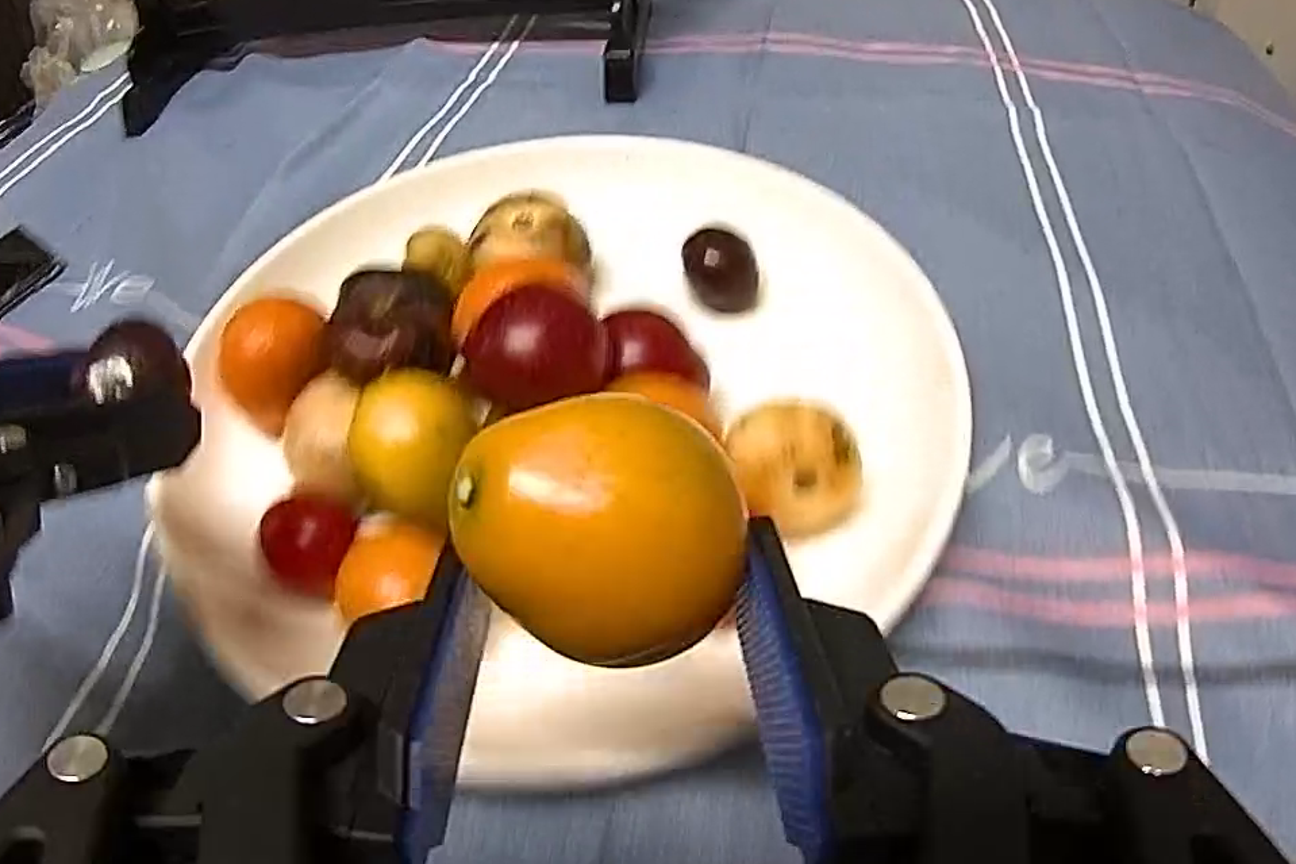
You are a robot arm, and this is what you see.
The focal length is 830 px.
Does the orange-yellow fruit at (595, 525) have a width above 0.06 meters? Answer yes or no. No
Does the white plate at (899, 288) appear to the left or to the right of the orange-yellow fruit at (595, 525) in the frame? Right
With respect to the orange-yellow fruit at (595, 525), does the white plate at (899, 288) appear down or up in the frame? Up
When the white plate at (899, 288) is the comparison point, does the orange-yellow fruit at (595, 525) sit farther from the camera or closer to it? Closer
